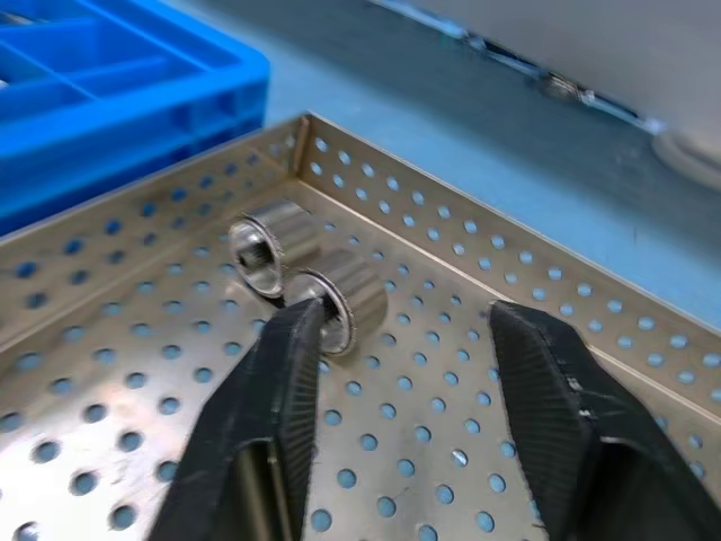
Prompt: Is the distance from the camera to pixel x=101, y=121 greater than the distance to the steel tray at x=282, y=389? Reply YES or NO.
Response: YES.

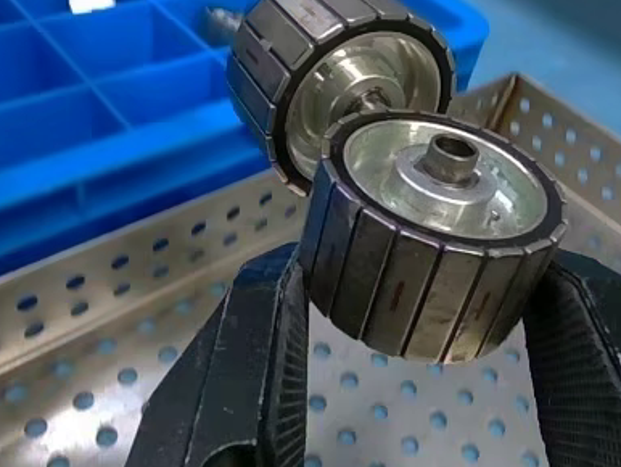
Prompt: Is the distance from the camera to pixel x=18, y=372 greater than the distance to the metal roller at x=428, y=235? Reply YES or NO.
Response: YES.

